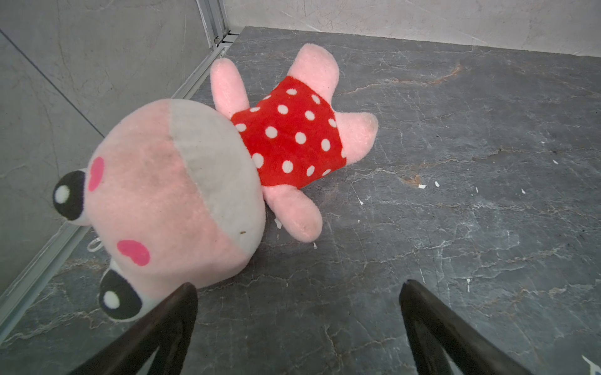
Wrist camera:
* **viewer distance to the plush toy at pixel 175,201:** 104 millimeters
* **distance camera to the point at 438,288:** 143 millimeters
* **the point at 275,352 distance to camera:** 125 millimeters
* **front-most of the point at 350,306, the point at 450,224:** The point at 350,306
* **the point at 66,183 range from camera:** 120 millimeters
* **the point at 113,329 camera distance:** 132 millimeters
* **estimated 3D distance, the plush toy at pixel 175,201 to the point at 93,219:** 39 millimeters
* **the point at 93,219 range from camera:** 101 millimeters
